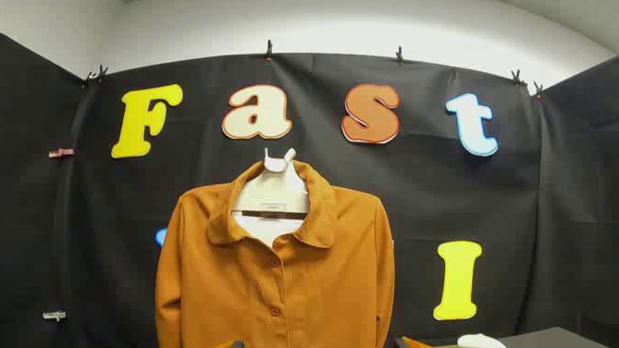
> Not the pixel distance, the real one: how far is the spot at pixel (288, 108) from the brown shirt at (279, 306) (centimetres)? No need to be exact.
74
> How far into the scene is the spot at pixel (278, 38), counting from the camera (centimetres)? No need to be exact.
112
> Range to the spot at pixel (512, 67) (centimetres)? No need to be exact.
111
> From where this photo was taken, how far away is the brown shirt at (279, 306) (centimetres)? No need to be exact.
45
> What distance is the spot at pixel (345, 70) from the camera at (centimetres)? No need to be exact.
105
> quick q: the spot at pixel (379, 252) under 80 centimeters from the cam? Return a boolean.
True
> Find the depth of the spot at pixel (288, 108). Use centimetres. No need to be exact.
100
